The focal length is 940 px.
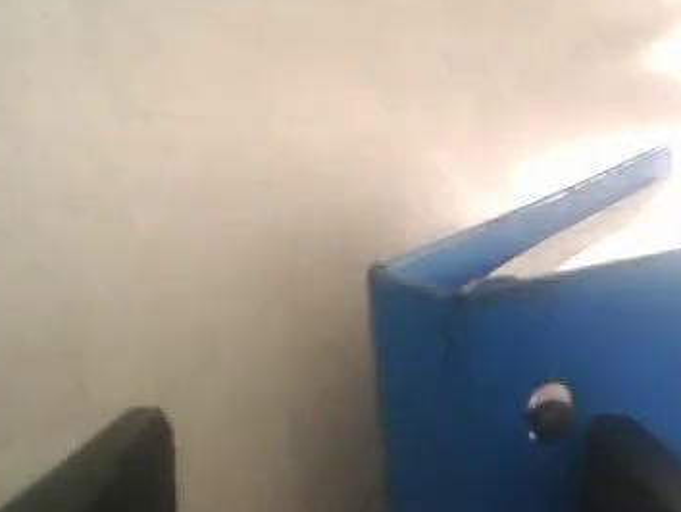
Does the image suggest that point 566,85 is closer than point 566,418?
No

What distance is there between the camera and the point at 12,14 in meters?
0.145

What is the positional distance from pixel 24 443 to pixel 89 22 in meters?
0.067

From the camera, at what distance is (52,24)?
15.0 cm

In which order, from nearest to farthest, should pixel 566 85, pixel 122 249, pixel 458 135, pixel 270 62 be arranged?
pixel 122 249, pixel 270 62, pixel 458 135, pixel 566 85

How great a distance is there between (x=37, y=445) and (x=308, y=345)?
56 mm

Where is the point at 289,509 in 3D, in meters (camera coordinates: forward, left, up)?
(0.166, 0.009, -0.044)

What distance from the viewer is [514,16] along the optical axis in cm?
26.2

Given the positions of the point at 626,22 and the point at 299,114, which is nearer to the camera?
the point at 299,114

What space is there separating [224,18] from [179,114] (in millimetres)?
24

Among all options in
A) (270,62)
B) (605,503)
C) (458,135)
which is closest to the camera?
(605,503)

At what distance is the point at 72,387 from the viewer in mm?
140

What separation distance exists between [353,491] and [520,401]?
0.069 meters

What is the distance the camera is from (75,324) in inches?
5.62

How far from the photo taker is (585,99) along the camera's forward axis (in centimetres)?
28.7

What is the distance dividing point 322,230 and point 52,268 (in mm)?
59

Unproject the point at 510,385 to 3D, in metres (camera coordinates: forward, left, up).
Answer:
(0.116, -0.021, -0.016)

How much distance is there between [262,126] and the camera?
17.9 cm

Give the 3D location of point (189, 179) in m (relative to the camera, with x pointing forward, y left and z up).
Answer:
(0.164, 0.026, 0.013)

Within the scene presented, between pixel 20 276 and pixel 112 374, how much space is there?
0.020 m

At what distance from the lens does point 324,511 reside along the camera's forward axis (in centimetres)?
17.2

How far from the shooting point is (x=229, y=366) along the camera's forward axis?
162mm

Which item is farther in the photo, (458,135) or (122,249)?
(458,135)
